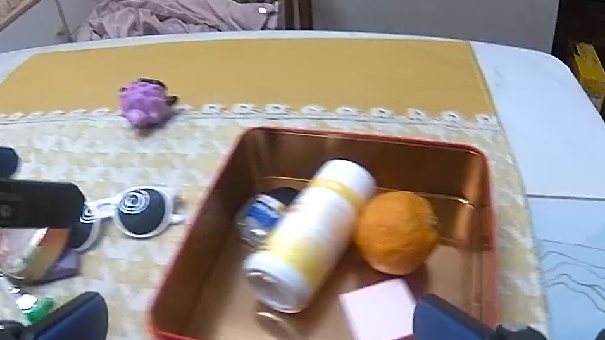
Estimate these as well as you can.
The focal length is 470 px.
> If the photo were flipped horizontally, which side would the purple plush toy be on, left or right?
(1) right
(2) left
1
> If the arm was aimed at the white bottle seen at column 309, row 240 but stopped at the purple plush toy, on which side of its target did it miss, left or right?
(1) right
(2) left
2
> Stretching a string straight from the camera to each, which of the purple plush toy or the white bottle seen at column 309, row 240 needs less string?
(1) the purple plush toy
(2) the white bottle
2
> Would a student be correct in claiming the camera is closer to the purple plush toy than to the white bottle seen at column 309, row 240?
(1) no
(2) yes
1
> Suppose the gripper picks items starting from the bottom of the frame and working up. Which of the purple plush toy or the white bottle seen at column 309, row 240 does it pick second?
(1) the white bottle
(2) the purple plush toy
2
